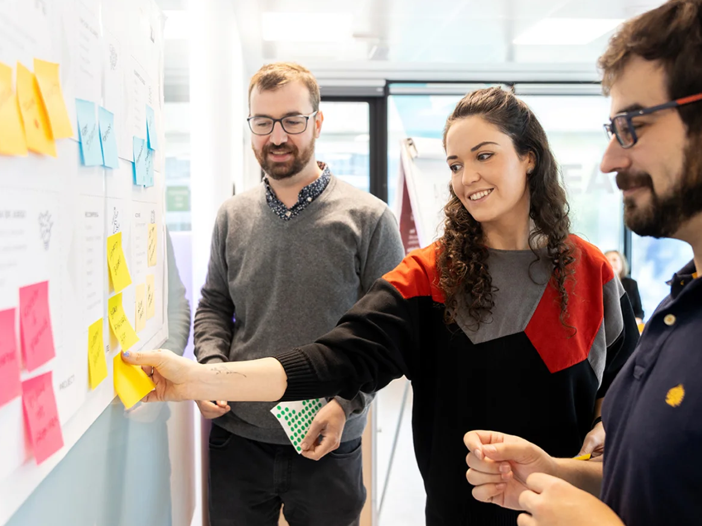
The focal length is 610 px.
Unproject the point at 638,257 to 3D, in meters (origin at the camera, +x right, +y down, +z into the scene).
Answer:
(3.17, -0.07, 6.65)

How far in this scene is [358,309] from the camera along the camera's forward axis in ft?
3.97

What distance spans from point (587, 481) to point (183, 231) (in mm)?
1145

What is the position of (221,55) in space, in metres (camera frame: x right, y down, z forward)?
(-0.58, -0.93, 2.71)

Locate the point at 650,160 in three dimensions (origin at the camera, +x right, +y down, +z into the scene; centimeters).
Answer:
(37, -13, 74)

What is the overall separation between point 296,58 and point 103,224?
14.8 feet

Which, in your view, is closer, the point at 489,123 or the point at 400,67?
the point at 489,123

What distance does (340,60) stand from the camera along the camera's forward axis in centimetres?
517

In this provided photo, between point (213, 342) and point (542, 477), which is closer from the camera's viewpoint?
point (542, 477)

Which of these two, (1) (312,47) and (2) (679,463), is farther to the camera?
(1) (312,47)

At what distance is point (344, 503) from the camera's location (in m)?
1.59

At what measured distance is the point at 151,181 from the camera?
1169 mm

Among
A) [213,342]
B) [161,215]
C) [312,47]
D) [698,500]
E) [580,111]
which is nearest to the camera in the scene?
[698,500]

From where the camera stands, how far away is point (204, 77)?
2.05 m

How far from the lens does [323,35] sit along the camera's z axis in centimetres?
445

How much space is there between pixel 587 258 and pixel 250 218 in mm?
856

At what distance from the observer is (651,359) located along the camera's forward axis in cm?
75

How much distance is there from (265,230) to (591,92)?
18.2 ft

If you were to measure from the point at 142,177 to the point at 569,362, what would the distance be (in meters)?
0.89

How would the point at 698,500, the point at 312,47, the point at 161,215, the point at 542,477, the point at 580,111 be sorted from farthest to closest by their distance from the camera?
the point at 580,111 > the point at 312,47 > the point at 161,215 > the point at 542,477 > the point at 698,500

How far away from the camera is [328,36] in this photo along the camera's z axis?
4465 millimetres

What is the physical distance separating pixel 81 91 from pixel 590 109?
660 cm

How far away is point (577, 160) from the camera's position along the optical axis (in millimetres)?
6605
